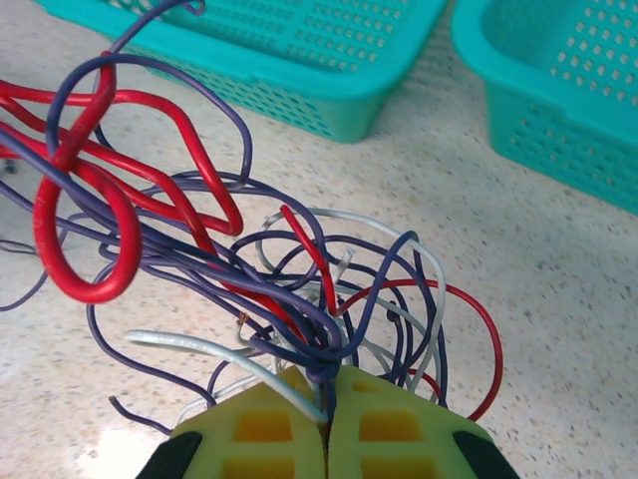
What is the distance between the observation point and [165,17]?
320 millimetres

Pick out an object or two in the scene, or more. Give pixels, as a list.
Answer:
- cables [249,269]

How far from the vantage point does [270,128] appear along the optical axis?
291 mm

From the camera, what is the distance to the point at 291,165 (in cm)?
27.8

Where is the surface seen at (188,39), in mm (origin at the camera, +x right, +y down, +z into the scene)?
(-64, -99, 187)

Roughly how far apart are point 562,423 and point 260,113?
0.272 metres

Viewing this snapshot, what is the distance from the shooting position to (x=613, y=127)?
0.476 ft

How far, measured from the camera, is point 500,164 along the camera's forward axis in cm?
25.7

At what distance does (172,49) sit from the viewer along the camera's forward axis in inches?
7.40

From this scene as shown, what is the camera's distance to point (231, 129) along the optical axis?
0.295m

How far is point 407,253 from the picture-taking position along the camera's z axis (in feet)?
0.809

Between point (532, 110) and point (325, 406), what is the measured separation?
17.6 cm

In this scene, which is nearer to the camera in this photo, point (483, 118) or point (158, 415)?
point (158, 415)

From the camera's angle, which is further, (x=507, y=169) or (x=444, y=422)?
(x=507, y=169)

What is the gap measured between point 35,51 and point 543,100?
1.372 feet

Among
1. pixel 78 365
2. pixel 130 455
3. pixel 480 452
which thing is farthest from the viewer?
pixel 78 365

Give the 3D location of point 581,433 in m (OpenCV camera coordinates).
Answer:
(0.138, 0.100, 0.204)

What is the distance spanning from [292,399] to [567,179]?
0.765 feet
